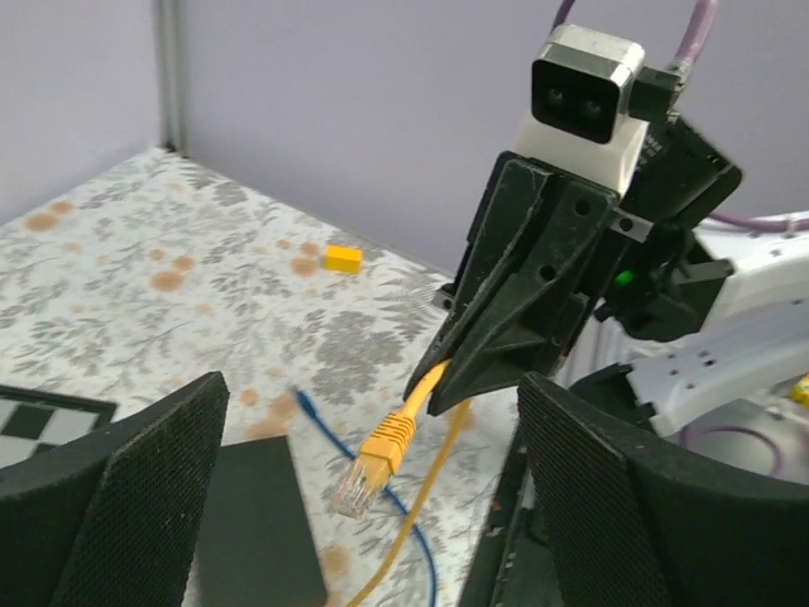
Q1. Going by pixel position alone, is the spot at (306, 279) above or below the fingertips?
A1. above

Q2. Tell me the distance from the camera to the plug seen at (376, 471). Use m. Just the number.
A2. 0.181

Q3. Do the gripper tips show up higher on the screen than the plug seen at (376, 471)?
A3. yes

